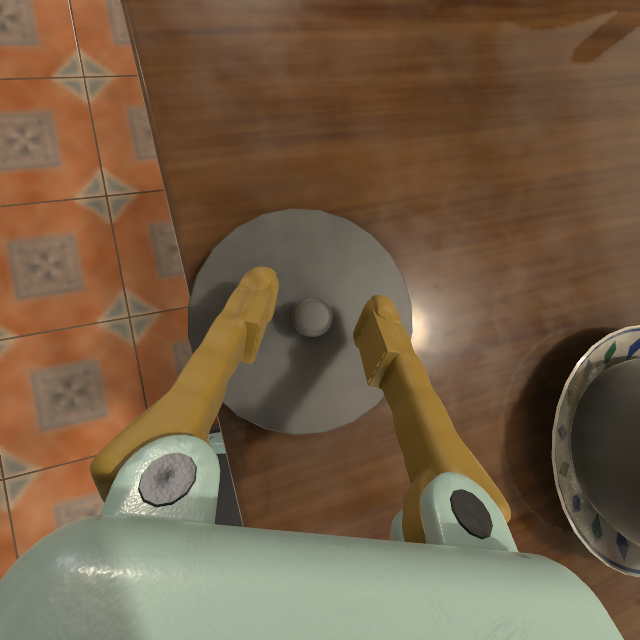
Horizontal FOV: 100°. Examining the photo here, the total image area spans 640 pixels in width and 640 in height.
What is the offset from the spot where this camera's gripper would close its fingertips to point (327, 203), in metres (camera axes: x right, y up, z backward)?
(0.006, 0.075, -0.048)

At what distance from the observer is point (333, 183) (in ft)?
0.608

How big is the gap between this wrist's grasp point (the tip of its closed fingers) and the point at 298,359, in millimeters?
41

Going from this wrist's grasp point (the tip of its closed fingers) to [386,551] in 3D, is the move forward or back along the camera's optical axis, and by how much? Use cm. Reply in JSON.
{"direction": "back", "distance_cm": 9.5}

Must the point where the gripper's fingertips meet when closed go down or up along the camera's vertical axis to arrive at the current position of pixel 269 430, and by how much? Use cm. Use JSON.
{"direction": "down", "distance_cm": 7.6}

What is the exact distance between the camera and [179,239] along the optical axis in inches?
6.59

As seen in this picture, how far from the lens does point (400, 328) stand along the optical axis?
12.2 cm

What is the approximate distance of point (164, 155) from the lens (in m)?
0.168

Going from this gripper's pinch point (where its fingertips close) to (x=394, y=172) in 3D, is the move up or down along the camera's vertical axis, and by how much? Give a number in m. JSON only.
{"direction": "up", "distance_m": 0.102}

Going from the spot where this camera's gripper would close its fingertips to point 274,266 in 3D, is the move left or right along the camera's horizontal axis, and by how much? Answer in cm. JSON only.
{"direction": "left", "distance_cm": 2.7}

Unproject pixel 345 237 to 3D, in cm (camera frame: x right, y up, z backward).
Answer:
(1.6, 5.3, -17.0)

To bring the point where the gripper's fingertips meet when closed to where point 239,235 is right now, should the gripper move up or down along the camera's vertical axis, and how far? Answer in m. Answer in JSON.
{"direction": "up", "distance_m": 0.045}

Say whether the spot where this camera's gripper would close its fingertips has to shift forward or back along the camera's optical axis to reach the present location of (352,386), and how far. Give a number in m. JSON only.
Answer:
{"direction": "forward", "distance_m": 0.029}

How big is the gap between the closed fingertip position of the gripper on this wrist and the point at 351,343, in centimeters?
4.3

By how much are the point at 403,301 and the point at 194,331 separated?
13.0 cm

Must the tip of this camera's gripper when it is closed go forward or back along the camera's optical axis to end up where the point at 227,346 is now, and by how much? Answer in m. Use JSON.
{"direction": "back", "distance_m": 0.050}

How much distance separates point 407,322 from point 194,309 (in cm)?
13.1

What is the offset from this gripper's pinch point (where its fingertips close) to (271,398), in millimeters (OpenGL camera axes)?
(-28, -52, -21)

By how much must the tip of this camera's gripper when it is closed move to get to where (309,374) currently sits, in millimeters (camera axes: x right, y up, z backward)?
(-6, -39, -25)

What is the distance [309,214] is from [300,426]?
0.428 ft
